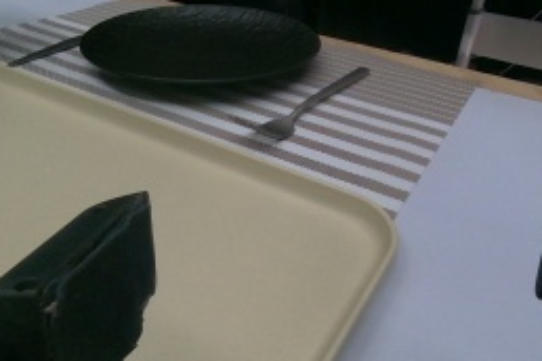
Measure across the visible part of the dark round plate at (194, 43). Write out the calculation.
Real size ≈ 20.6 cm
Edges: (80, 44), (320, 44)
Size in the image = 320 − 80 = 240 px
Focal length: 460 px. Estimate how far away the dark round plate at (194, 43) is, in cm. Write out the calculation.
Depth = focal length × real size ÷ size in the image = 460 × 20.6 ÷ 240 = 39.5 cm
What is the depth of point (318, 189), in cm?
25.2
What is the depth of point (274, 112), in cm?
34.6
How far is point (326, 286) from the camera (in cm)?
20.7
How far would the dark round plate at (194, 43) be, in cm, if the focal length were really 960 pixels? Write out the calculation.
Depth = focal length × real size ÷ size in the image = 960 × 20.6 ÷ 240 = 82.4 cm
